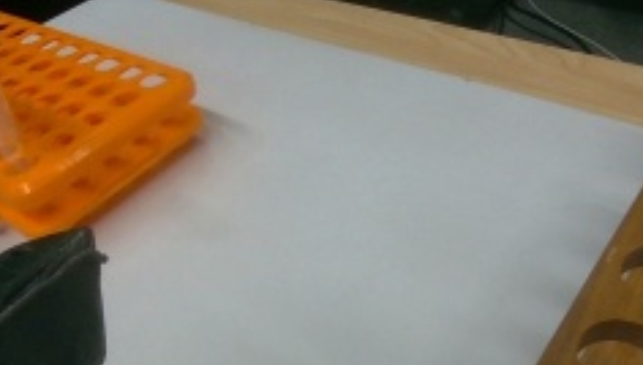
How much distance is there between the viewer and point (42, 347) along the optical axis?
0.068 m

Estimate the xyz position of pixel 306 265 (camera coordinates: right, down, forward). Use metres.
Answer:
(-0.007, 0.040, 0.286)

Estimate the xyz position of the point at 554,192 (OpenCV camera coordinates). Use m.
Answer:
(0.119, 0.005, 0.300)

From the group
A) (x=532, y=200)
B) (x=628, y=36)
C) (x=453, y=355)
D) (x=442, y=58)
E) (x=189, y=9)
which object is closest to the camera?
(x=453, y=355)

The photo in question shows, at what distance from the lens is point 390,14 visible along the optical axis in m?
0.523

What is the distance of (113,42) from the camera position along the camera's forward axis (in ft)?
1.679

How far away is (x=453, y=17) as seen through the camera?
1649 millimetres

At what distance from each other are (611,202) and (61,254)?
0.275 meters

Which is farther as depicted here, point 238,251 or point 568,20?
point 568,20

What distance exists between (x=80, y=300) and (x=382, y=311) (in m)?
0.196

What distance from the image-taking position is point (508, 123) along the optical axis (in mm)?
347

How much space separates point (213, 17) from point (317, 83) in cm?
15.8

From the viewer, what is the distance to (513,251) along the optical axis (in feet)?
0.898

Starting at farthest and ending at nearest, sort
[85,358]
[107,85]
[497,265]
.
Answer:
[107,85] > [497,265] > [85,358]

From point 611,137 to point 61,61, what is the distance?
0.338m

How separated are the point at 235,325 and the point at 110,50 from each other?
21.5 cm

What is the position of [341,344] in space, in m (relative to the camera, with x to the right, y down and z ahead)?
(0.009, 0.069, 0.249)

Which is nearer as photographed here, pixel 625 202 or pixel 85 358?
pixel 85 358

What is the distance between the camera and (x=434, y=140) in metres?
0.347

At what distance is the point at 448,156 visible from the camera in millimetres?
334

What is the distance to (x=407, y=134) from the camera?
35.4 cm

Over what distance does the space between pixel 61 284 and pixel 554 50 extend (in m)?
0.436
